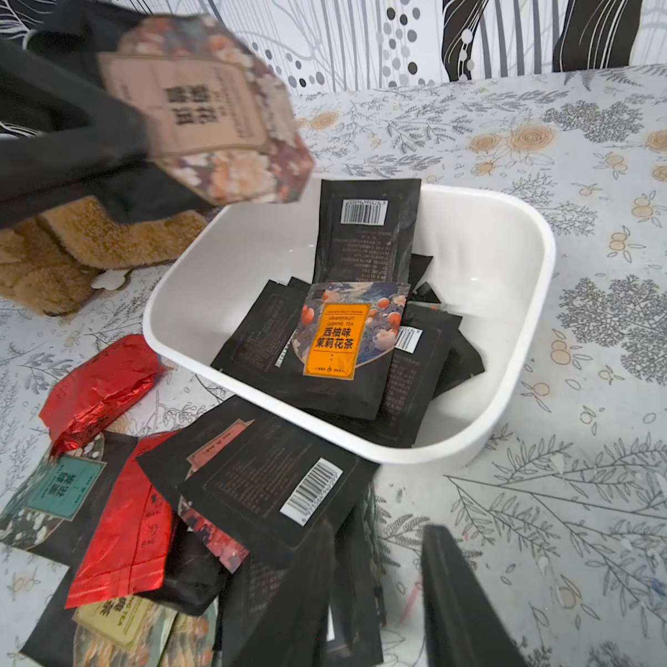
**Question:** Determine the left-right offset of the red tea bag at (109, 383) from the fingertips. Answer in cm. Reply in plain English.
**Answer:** Measured left/right from the fingertips, the red tea bag at (109, 383) sits 20.5 cm to the left.

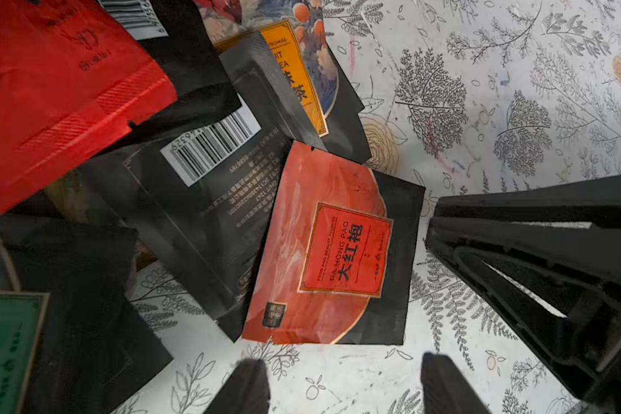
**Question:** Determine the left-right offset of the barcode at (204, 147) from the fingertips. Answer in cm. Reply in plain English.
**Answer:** Measured left/right from the fingertips, the barcode at (204, 147) sits 5.0 cm to the left.

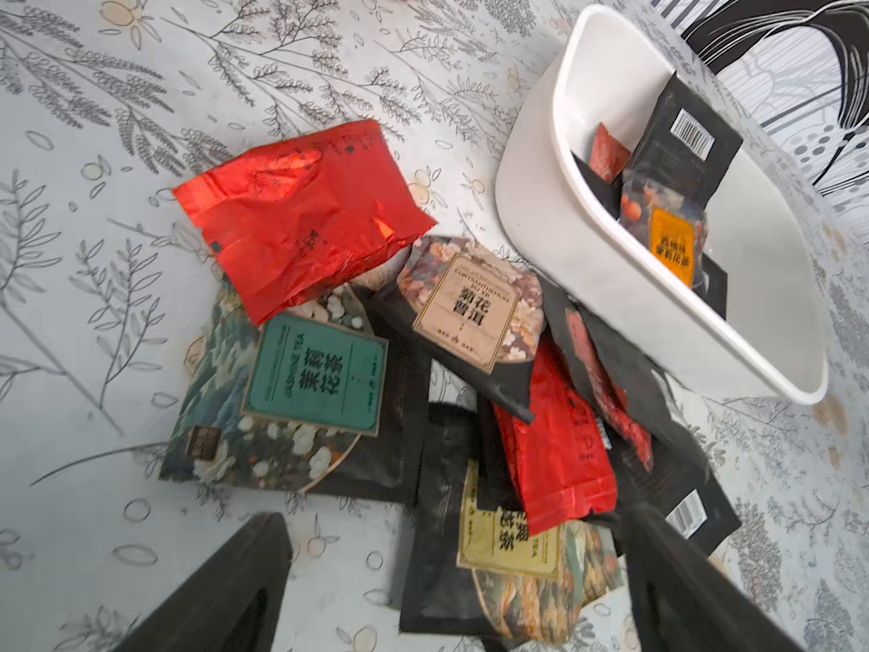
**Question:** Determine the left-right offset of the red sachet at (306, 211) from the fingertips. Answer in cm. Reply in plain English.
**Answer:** Measured left/right from the fingertips, the red sachet at (306, 211) sits 5.3 cm to the left.

